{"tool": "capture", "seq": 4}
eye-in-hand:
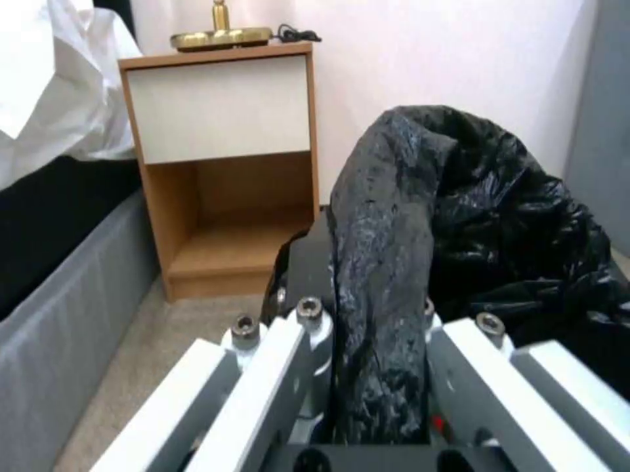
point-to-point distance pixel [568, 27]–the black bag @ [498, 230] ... 1082 mm
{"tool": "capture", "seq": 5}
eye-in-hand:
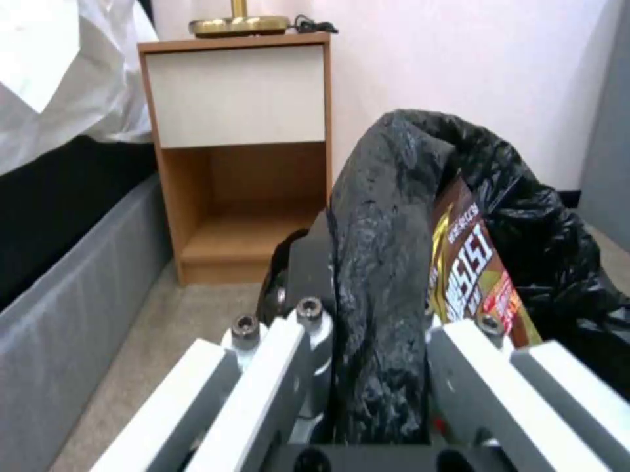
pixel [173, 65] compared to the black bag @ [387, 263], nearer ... The black bag @ [387, 263]
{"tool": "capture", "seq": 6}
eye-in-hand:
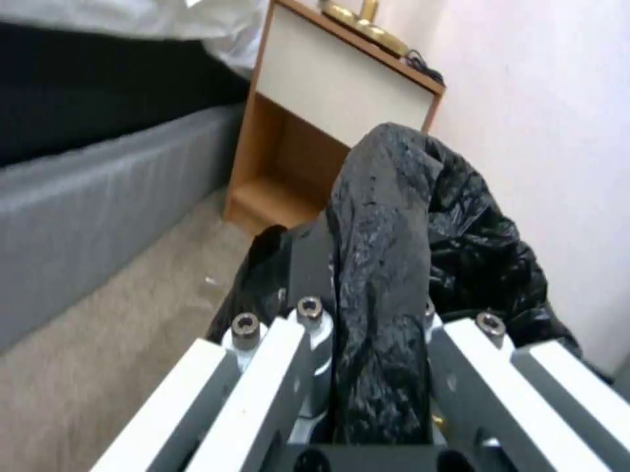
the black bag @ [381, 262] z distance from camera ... 99 mm
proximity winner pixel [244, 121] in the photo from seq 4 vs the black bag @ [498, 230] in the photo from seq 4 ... The black bag @ [498, 230] in the photo from seq 4
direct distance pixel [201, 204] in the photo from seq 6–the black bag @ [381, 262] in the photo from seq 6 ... 842 mm
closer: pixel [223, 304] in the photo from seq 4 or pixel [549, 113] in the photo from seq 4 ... Pixel [223, 304] in the photo from seq 4
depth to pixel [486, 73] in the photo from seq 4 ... 975 mm
